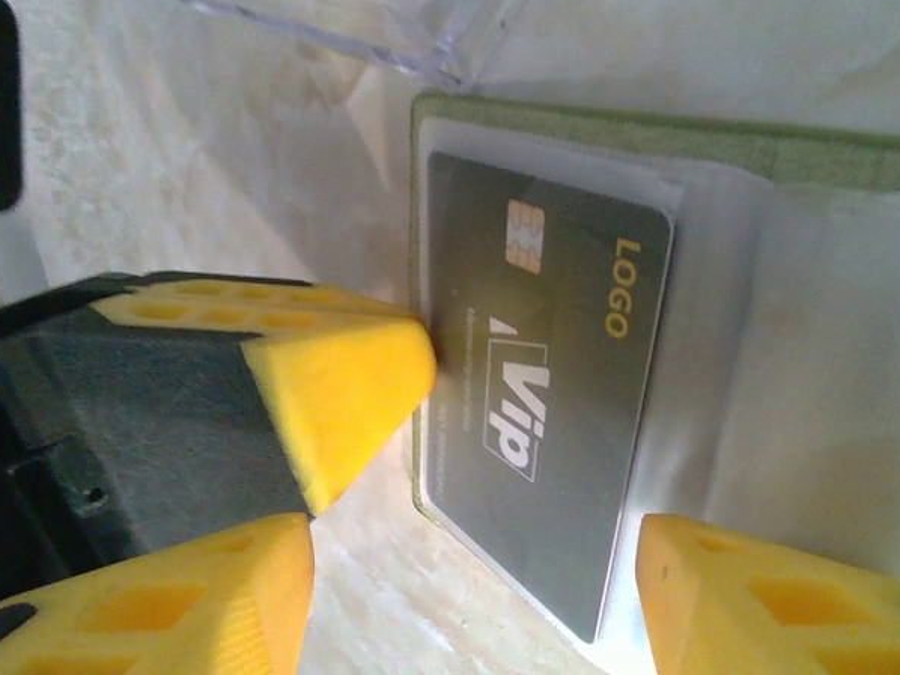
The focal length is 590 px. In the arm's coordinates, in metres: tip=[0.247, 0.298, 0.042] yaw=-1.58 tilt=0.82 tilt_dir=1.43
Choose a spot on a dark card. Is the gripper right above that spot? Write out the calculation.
Dark card: at (541, 389)
Going straight down, the gripper lands at: (560, 487)
Gap right in the picture: about -0.005 m
Gap up in the picture: about 0.018 m
Picture right, in the arm's axes = (cos(yaw), sin(yaw)) = (cos(-1.58), sin(-1.58)) = (-0.009, -1.000)
Picture up, in the arm's axes = (-sin(yaw), cos(yaw)) = (1.000, -0.009)
Move = gap right * picture right + gap up * picture up = -0.005 * (-0.009, -1.000) + 0.018 * (1.000, -0.009) = (0.018, 0.005) m
Goal = tip + move = (0.247, 0.298) + (0.018, 0.005) = (0.265, 0.303) m
Distance to move = sqrt(0.018^2 + 0.005^2) = 0.019 m
Lined up (within 0.02 m)? 0.019 < 0.02, so yes
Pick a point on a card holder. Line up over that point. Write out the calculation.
Card holder: at (668, 136)
Going straight down, the gripper lands at: (560, 487)
Gap right in the picture: about 0.010 m
Gap up in the picture: about 0.060 m
Picture right, in the arm's axes = (cos(yaw), sin(yaw)) = (cos(-1.58), sin(-1.58)) = (-0.009, -1.000)
Picture up, in the arm's axes = (-sin(yaw), cos(yaw)) = (1.000, -0.009)
Move = gap right * picture right + gap up * picture up = 0.010 * (-0.009, -1.000) + 0.060 * (1.000, -0.009) = (0.060, -0.011) m
Goal = tip + move = (0.247, 0.298) + (0.060, -0.011) = (0.307, 0.287) m
Distance to move = sqrt(0.060^2 + (-0.011)^2) = 0.061 m
Already lined up (within 0.02 m)? 0.061 >= 0.02, so no
